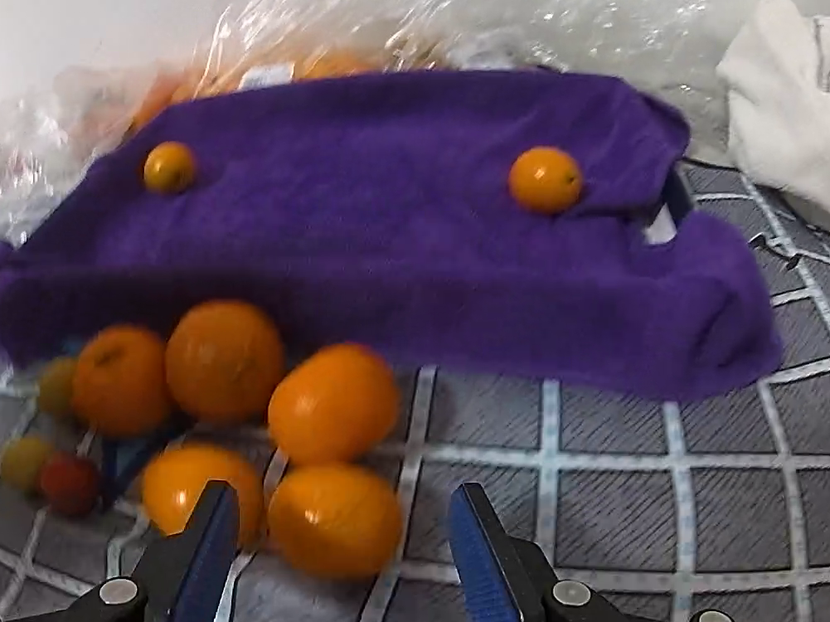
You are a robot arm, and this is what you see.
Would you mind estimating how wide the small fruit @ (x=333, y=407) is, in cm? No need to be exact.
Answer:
4 centimetres or so.
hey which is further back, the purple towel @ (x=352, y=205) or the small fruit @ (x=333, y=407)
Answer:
The purple towel is farther.
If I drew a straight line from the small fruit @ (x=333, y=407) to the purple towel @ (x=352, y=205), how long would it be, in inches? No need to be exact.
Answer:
roughly 6 inches
